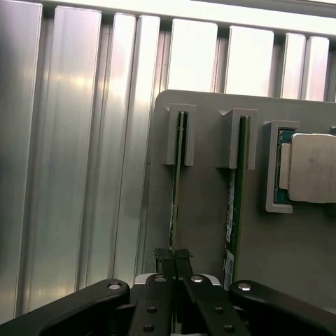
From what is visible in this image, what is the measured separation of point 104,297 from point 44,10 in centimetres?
18.9

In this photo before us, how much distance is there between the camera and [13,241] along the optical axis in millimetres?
181

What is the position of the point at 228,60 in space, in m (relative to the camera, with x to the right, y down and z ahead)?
(0.042, -0.074, 0.191)

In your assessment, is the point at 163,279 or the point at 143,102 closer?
the point at 163,279

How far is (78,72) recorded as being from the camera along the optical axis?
0.606ft

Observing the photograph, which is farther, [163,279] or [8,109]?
[8,109]

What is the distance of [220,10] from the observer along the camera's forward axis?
19.1cm

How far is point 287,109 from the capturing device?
18.7cm

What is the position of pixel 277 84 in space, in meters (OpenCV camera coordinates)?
(0.077, -0.059, 0.195)

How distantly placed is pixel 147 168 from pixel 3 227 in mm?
105

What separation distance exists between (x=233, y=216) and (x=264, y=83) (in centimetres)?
9.6

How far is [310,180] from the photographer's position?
17.3cm

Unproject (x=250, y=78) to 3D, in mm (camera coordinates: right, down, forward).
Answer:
(57, -62, 192)

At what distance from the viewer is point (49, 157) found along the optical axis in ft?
0.602

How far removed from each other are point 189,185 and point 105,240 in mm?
68

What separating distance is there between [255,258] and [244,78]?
0.404 ft

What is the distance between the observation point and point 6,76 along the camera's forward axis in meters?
0.180

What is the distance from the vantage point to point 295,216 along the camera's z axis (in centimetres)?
18.7

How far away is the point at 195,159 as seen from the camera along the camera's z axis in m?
0.183

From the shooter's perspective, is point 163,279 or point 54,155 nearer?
point 163,279
